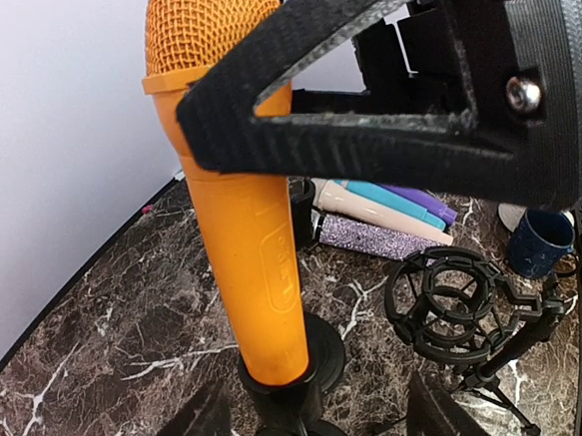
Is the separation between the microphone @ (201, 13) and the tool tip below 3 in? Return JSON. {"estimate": false}
